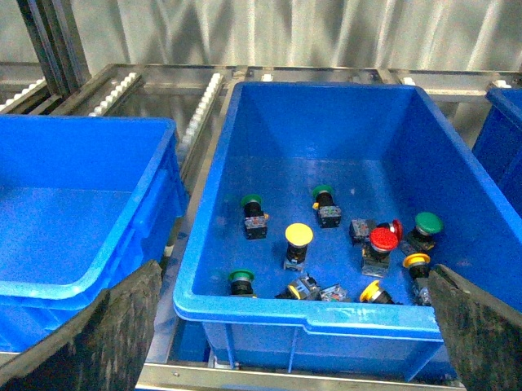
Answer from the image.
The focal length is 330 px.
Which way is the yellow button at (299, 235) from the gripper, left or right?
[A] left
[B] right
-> [B]
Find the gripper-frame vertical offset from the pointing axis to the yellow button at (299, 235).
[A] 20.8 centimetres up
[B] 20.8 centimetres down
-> [B]
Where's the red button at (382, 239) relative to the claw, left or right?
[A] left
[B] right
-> [B]
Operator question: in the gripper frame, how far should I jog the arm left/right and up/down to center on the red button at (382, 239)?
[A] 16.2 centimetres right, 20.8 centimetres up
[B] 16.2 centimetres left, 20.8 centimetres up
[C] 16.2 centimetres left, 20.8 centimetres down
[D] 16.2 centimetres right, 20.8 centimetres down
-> [D]
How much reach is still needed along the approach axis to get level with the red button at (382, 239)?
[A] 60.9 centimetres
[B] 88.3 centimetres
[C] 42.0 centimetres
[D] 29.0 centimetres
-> [D]
